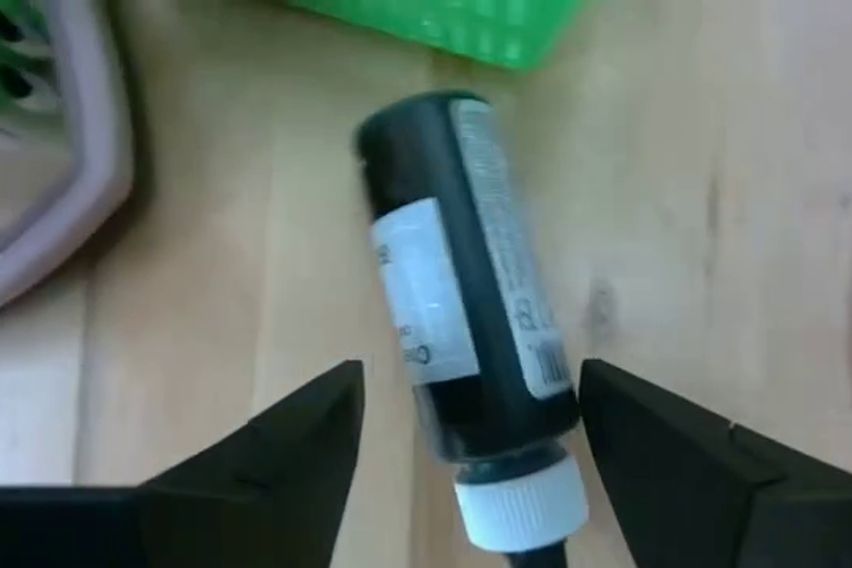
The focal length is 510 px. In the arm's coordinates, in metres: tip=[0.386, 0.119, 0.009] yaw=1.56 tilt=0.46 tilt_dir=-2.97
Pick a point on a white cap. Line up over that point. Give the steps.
White cap: at (523, 505)
Spot straight below the gripper: (476, 378)
Error right in the picture ~ 0.008 m
Error up in the picture ~ -0.022 m
Picture right, in the arm's axes = (cos(yaw), sin(yaw)) = (cos(1.56), sin(1.56)) = (0.011, 1.000)
Picture up, in the arm's axes = (-sin(yaw), cos(yaw)) = (-1.000, 0.011)
Move = error right * picture right + error up * picture up = 0.008 * (0.011, 1.000) + (-0.022) * (-1.000, 0.011) = (0.022, 0.008) m
Target = tip + move = (0.386, 0.119) + (0.022, 0.008) = (0.408, 0.127) m
Length of the move = sqrt(0.022**2 + 0.008**2) = 0.023 m
Already lined up (within 0.02 m)? 0.023 >= 0.02, so no
